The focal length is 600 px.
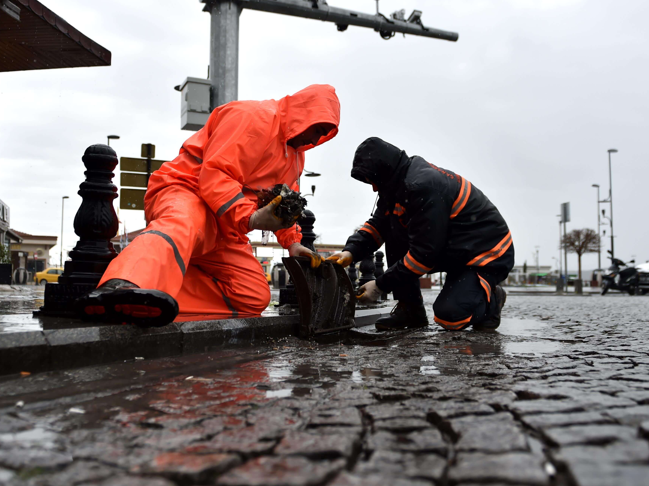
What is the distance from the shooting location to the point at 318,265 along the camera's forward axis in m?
4.71

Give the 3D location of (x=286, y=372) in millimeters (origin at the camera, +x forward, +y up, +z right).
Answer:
(2948, -641, -190)

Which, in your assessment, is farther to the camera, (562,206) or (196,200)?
(562,206)

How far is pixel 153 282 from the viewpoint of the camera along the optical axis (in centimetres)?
319

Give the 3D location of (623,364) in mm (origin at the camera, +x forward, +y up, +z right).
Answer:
(3203, -643, 1576)

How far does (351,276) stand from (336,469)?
8192 mm

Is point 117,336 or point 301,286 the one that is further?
point 301,286

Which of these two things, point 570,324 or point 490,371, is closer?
point 490,371

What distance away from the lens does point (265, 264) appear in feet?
135

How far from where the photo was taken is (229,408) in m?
2.09

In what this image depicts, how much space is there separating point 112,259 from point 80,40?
16.9 ft

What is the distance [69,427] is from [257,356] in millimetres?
1790

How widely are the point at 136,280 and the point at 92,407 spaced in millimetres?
1127

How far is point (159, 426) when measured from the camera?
1829mm

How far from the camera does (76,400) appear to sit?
2168 millimetres

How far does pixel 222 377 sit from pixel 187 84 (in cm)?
660

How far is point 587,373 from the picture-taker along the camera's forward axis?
2876 millimetres

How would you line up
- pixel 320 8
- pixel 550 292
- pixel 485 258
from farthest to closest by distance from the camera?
1. pixel 550 292
2. pixel 320 8
3. pixel 485 258

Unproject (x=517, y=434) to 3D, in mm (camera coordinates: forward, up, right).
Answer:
(1726, -550, 553)

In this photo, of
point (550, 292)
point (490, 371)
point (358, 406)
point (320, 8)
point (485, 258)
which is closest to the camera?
point (358, 406)

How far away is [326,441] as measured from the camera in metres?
1.68

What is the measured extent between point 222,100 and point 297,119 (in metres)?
4.55

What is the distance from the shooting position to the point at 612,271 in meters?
22.0
